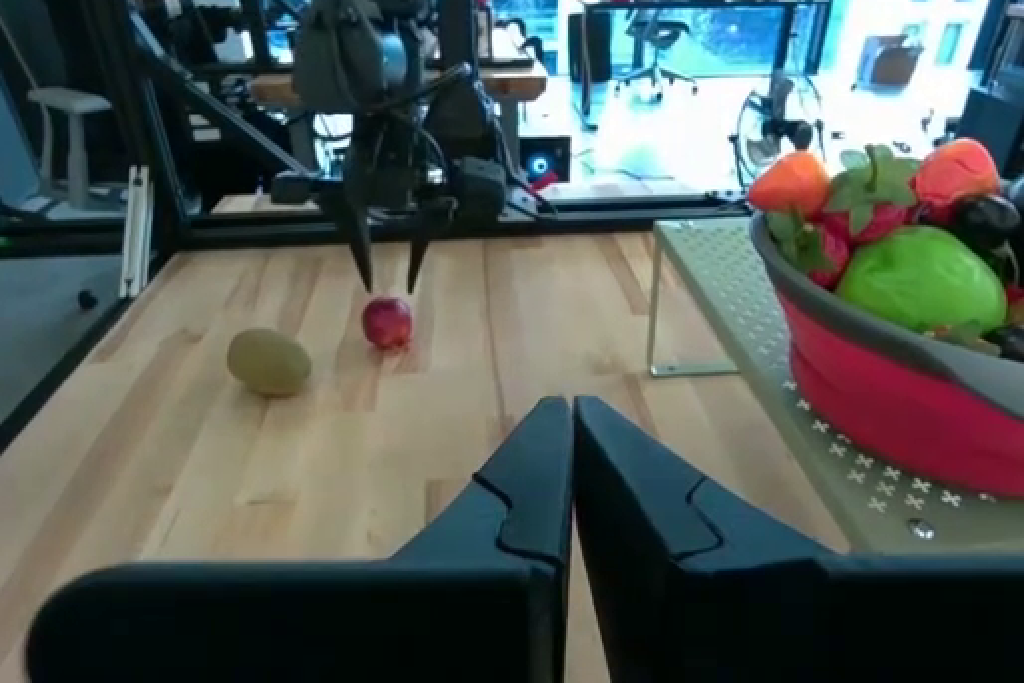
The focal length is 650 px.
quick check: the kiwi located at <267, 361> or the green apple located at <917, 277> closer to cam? The green apple is in front.
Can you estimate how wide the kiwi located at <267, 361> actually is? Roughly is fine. Close to 7 cm.
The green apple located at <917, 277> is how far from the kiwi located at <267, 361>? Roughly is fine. About 44 cm.
